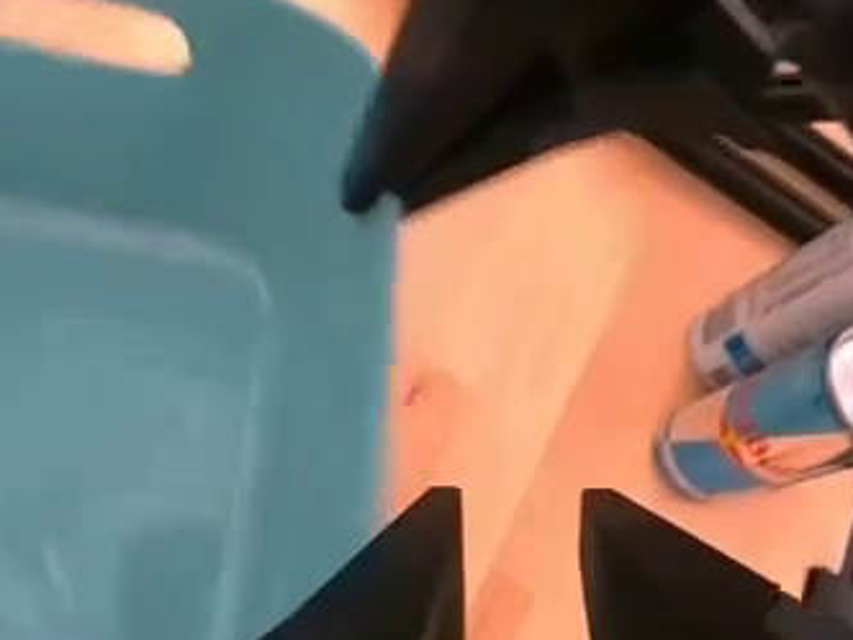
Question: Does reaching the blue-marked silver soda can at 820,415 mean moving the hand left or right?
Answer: The answer is right.

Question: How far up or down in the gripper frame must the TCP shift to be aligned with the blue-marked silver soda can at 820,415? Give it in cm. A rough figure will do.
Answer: It's 7 centimeters down.

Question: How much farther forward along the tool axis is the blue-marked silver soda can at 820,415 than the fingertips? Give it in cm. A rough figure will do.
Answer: Approx. 22 centimeters.

